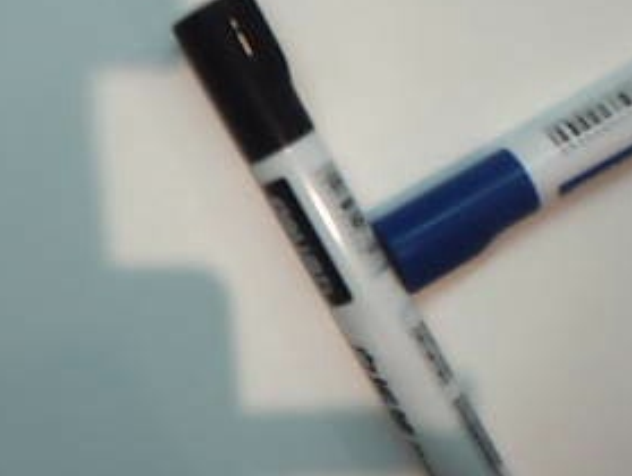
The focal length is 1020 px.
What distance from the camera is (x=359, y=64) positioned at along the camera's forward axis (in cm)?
21.0

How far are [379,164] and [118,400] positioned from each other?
72mm

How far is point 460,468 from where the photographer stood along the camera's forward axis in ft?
0.668

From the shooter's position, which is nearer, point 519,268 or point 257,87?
point 257,87

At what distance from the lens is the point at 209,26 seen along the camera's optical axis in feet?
0.624

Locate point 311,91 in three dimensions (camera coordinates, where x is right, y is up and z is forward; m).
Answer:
(-0.001, 0.030, 0.209)

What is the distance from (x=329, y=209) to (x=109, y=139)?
0.156ft

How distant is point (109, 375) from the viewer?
0.210 meters

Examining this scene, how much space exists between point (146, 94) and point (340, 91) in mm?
40

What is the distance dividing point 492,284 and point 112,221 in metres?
0.080

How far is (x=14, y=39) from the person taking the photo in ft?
0.659

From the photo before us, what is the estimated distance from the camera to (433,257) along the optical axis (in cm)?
19.9

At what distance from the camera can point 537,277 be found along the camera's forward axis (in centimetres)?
21.8

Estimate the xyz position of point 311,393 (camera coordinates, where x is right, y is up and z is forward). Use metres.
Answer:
(-0.001, -0.032, 0.215)

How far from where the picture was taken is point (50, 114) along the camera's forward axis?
20.3 centimetres

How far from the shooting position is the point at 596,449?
0.735 ft

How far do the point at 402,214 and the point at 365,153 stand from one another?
0.018 m

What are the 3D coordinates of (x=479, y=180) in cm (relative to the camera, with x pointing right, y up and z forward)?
(3.2, 1.1, 20.1)

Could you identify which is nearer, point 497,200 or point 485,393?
point 497,200

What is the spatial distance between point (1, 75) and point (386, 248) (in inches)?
3.28

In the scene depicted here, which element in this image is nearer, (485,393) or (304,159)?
(304,159)
